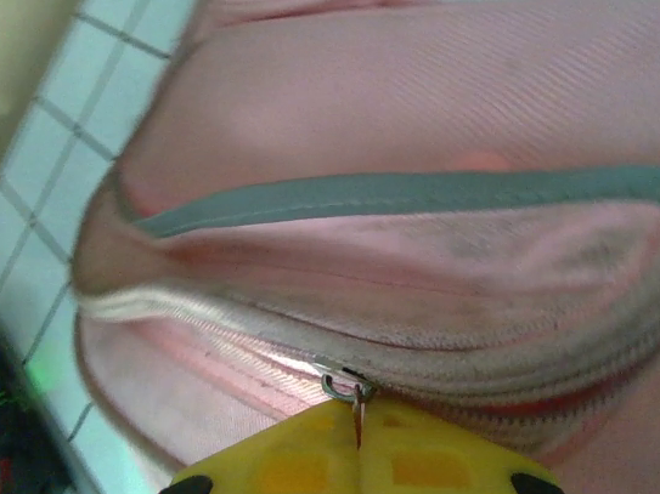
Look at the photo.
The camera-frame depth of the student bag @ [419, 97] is 18 cm.
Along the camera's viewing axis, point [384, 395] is 10 cm out.
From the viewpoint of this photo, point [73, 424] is 38 cm away.
